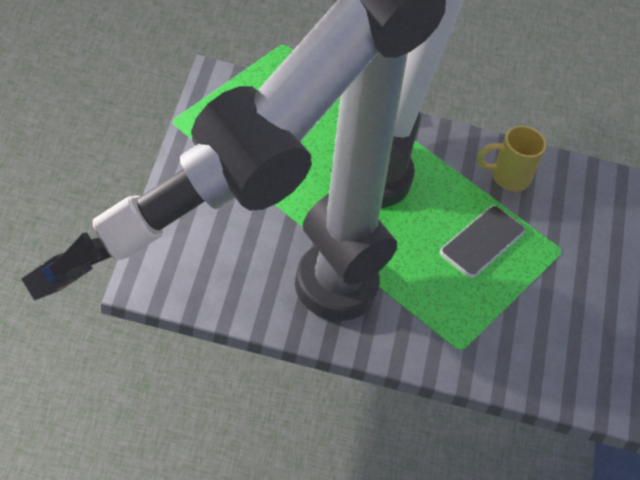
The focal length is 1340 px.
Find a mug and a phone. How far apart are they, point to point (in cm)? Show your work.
Mug: at (515, 158), depth ≈ 211.3 cm
Phone: at (482, 241), depth ≈ 208.4 cm
Offset in the image plane ≈ 14.2 cm
Depth offset = 211.3 - 208.4 = 2.9 cm
Distance = sqrt(offset in the image plane^2 + depth offset^2) = sqrt(14.2^2 + 2.9^2) = 14.5 cm
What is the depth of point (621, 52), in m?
3.38
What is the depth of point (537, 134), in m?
2.14
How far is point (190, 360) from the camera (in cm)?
264.8
